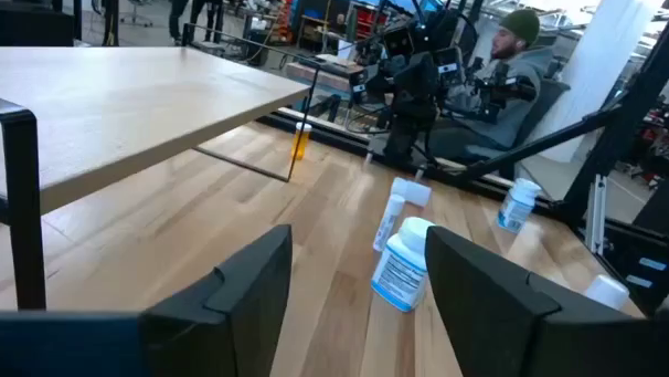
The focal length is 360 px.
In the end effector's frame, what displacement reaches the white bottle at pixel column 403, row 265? right by 5.6 centimetres / down by 13.7 centimetres / forward by 19.7 centimetres
